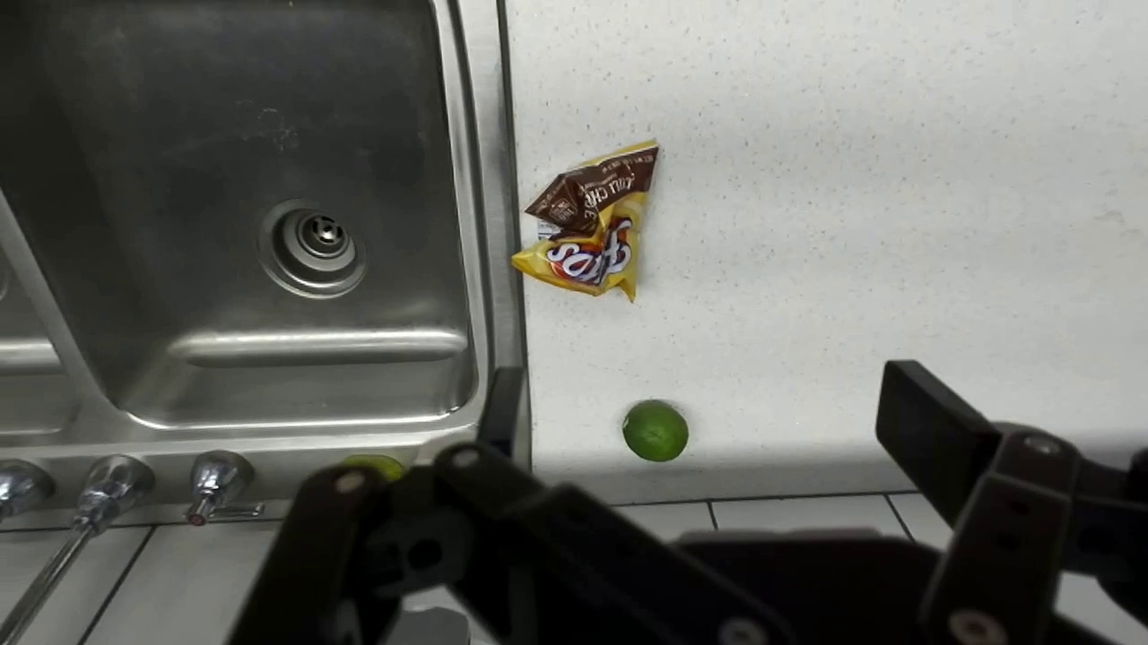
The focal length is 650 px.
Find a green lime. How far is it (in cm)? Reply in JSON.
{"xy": [656, 430], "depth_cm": 64.3}
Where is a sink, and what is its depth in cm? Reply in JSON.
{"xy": [179, 161], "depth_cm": 63.9}
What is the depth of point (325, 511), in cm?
9.9
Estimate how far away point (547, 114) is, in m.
0.506
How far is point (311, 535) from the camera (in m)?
0.094
